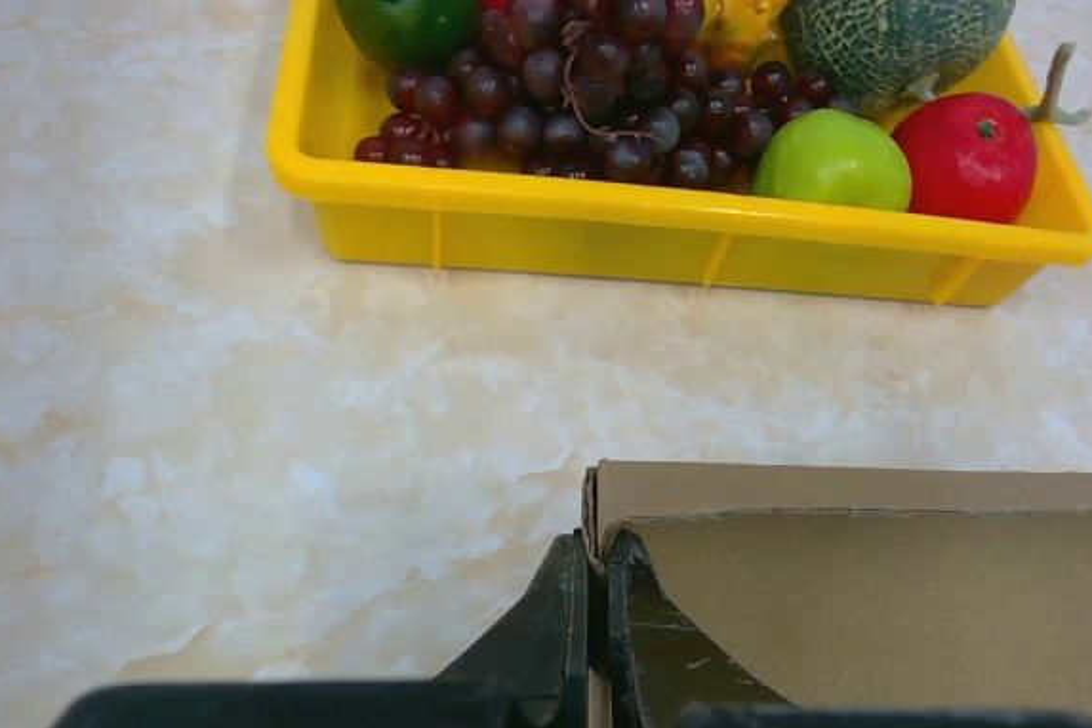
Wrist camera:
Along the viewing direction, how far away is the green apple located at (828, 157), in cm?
Approximately 32.7 cm.

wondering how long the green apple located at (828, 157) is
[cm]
6.5 cm.

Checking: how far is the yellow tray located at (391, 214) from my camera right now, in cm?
That's 29.6 cm.

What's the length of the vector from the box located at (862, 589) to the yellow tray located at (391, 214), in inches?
Close to 9.0 in.

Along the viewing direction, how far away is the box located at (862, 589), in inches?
6.8 in.

